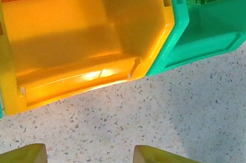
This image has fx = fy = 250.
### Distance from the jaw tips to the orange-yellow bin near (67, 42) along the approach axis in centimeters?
~13.9 centimetres

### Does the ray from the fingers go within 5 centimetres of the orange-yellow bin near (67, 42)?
yep

